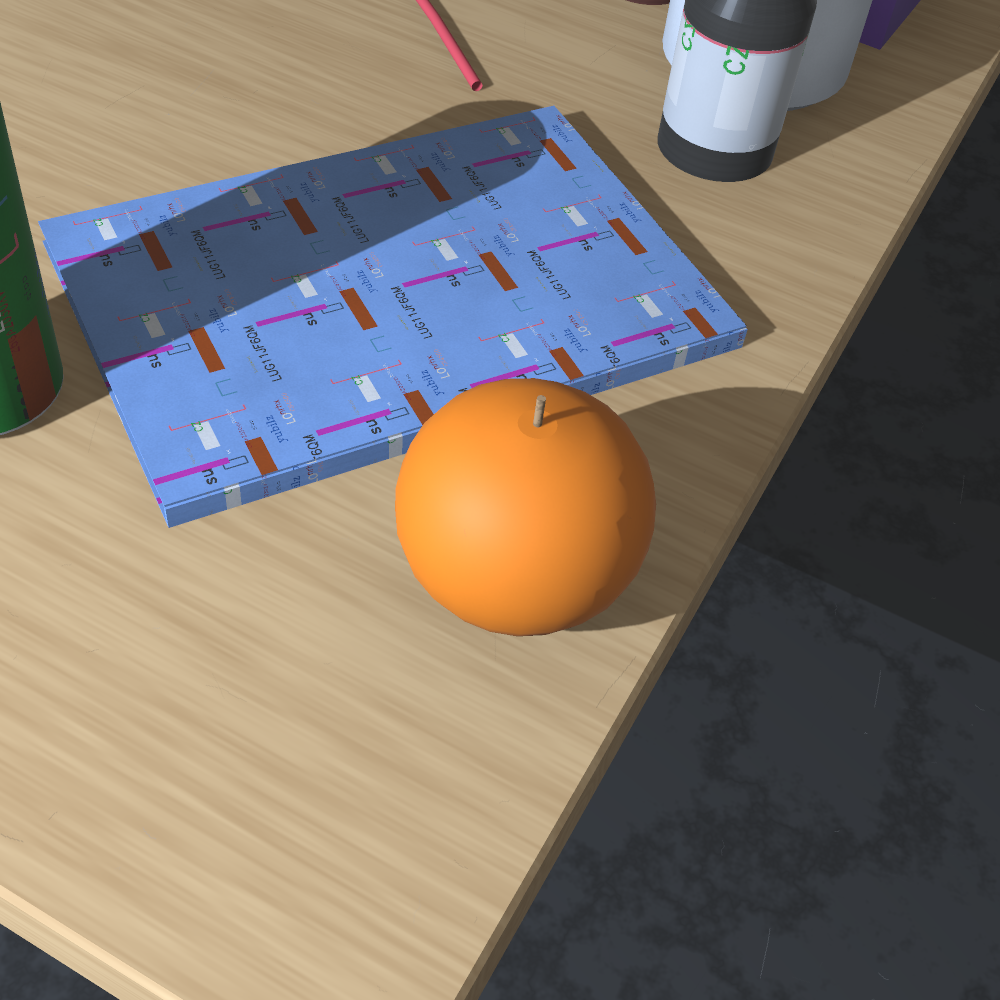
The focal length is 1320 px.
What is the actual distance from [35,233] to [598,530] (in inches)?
10.90

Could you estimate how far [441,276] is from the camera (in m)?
0.498

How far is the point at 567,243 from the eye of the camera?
20.36 inches

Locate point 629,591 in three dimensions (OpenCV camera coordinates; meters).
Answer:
(0.041, 0.029, 0.423)

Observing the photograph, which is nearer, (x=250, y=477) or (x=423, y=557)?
(x=423, y=557)

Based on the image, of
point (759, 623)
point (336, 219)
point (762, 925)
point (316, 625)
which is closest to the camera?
point (316, 625)

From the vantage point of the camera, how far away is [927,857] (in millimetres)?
1236

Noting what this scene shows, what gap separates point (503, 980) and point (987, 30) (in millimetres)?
830

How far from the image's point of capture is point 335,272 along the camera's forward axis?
1.624 feet

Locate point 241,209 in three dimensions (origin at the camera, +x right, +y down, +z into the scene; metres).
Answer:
(-0.100, -0.113, 0.514)

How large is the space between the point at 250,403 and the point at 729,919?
88.6 cm

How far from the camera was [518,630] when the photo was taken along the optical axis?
0.381m

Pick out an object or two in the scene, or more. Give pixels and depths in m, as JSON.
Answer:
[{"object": "book", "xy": [370, 301], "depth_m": 0.486}]

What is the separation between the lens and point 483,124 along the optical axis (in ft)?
1.850

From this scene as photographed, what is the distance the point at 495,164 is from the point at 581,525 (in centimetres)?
23.7

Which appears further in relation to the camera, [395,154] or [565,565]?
[395,154]

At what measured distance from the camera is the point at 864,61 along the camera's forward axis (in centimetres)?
64.2

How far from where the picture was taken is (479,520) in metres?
0.360
